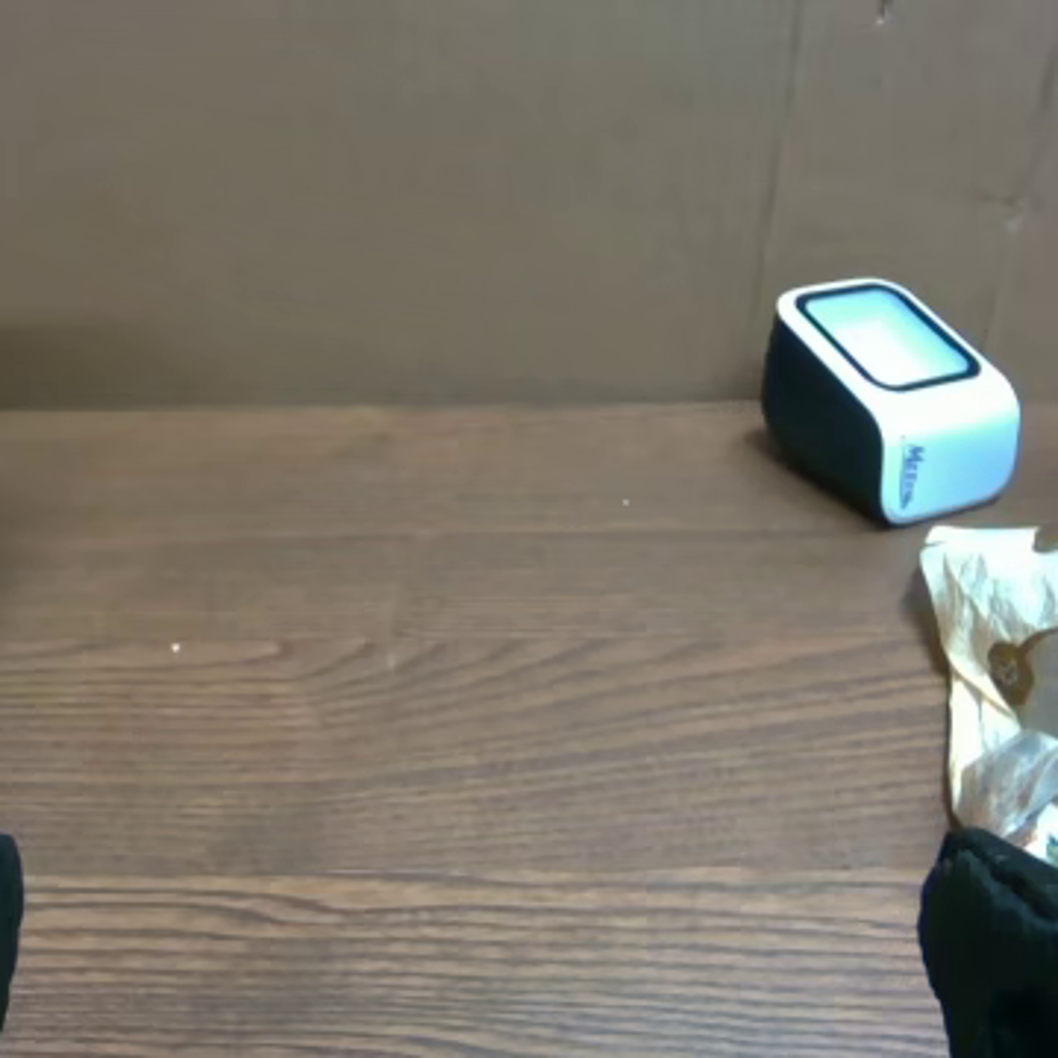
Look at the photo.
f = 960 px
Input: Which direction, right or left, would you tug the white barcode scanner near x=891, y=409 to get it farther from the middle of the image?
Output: right
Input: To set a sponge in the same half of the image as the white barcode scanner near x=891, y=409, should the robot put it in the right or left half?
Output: right
